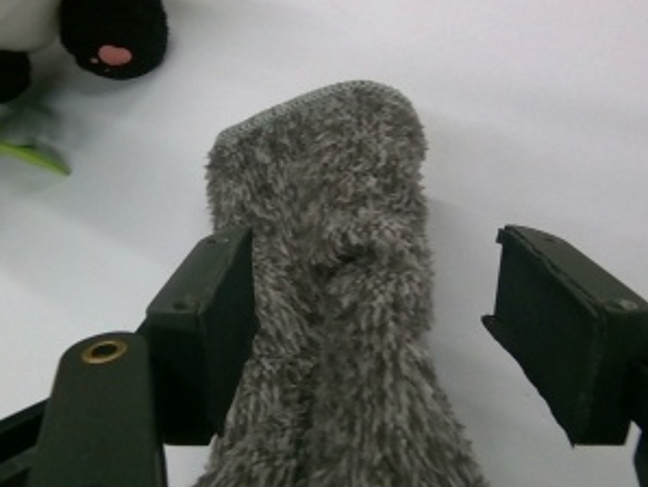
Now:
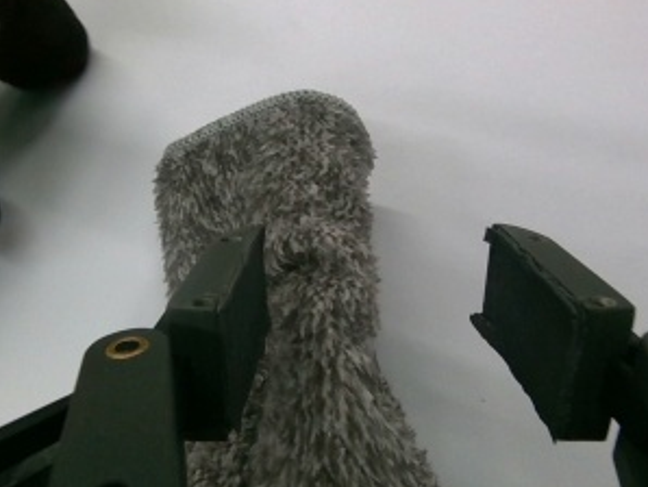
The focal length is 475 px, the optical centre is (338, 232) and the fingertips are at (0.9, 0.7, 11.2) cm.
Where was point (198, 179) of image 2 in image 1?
[251, 166]
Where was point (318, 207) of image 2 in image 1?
[376, 200]
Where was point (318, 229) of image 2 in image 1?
[377, 222]
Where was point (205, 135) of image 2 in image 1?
[258, 123]
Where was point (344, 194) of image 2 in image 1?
[401, 187]
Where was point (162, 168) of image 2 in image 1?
[214, 155]
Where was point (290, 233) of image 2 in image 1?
[348, 225]
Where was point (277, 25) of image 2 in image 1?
[336, 14]
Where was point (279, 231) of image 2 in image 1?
[337, 223]
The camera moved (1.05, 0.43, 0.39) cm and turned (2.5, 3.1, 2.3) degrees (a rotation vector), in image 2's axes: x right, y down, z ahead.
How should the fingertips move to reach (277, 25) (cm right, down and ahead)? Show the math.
Same point in image 1: (336, 14)
Lens distortion: small, but there's too little parallax to triangulate reliably
Estimated depth: about 23.8 cm
Right of the camera = (x - centre x) * depth / focal length = (277 - 338) * 23.8 / 475 = -3.1 cm
Down from the camera = (y - centre y) * depth / focal length = (25 - 232) * 23.8 / 475 = -10.4 cm
From the fingertips = (right, down, depth) - fingertips = (-3.1, -10.4, 23.8) - (0.9, 0.7, 11.2) = (-4.0, -11.1, 12.6) cm
Between the fingers? no
